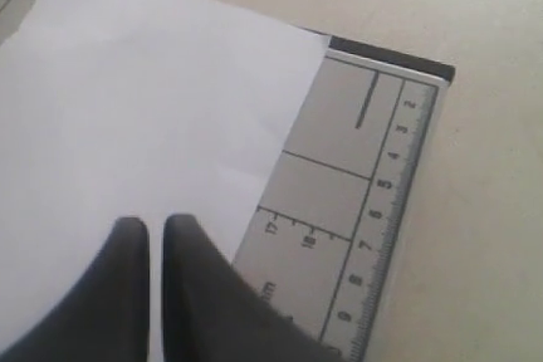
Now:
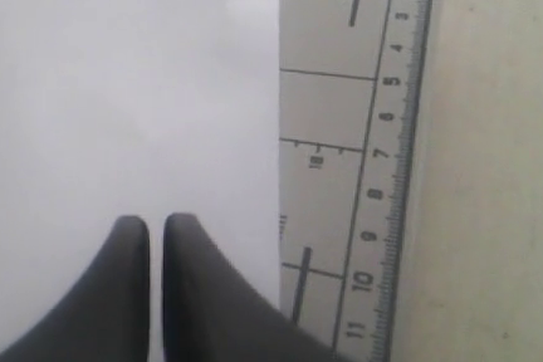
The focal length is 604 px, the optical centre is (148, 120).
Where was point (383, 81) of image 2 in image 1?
[378, 182]
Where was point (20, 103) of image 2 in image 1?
[50, 134]
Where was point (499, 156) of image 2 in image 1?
[462, 267]
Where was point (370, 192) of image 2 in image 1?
[351, 278]
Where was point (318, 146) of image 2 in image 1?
[313, 228]
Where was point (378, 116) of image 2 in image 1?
[369, 212]
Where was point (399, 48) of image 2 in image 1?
[395, 156]
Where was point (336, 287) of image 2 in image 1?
hidden
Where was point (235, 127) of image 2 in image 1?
[242, 196]
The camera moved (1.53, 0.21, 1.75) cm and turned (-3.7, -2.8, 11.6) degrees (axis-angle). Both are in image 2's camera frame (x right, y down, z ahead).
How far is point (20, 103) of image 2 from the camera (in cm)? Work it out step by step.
In image 1: (50, 134)
Lens distortion: small
Corrected for the turn = (50, 134) rotated by (3.7, 2.8, -11.6) degrees = (81, 112)
Parallax in x = 81 − 20 = 61 px
Pixels from centre = 81 − 148 = -67 px
Depth = (focal length × move right − pixels from centre × move ahead) / parallax = (604 × 1.53 − (-67) × 1.75) / 61 = (924.12 − (-117.25)) / 61 = 1041.37 / 61 = 17.1 cm
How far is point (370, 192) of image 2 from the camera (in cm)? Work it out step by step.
In image 1: (351, 278)
Lens distortion: small
Corrected for the turn = (351, 278) rotated by (3.7, 2.8, -11.6) degrees = (406, 193)
Parallax in x = 406 − 370 = 36 px
Pixels from centre = 406 − 148 = 258 px
Depth = (focal length × move right − pixels from centre × move ahead) / parallax = (604 × 1.53 − 258 × 1.75) / 36 = (924.12 − 451.5) / 36 = 472.62 / 36 = 13.1 cm
